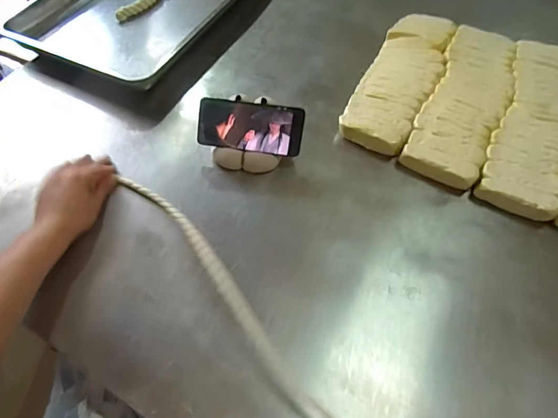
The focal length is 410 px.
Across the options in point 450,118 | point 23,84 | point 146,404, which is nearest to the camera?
point 146,404

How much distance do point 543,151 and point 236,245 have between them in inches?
18.12

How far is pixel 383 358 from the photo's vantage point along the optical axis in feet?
1.664

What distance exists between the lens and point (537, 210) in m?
0.609

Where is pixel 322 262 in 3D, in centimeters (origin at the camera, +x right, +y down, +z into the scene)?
(5.5, 7.0, 57.3)

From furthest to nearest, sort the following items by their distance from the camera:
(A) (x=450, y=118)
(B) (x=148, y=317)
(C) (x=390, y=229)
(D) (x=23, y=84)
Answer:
(D) (x=23, y=84), (A) (x=450, y=118), (C) (x=390, y=229), (B) (x=148, y=317)

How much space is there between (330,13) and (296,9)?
3.04 inches

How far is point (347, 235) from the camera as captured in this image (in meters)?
0.596

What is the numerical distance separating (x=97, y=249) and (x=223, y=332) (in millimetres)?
219

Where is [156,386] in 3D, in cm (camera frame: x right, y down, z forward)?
(-14.4, 20.5, 47.4)

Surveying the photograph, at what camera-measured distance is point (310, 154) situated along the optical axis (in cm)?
68.1

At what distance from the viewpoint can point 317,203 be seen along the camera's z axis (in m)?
0.624

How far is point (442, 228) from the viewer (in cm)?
61.0

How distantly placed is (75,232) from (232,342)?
10.43 inches

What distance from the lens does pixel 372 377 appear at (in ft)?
1.626

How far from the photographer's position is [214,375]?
1.574ft

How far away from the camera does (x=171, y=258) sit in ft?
1.807

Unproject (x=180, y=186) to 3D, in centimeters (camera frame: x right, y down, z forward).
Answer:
(-15.8, -3.7, 63.2)

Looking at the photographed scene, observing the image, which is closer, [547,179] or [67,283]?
[67,283]

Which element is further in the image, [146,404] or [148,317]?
[148,317]

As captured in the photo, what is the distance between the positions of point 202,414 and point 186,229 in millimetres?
229

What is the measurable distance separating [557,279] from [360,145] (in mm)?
307

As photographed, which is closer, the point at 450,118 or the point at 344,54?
the point at 450,118
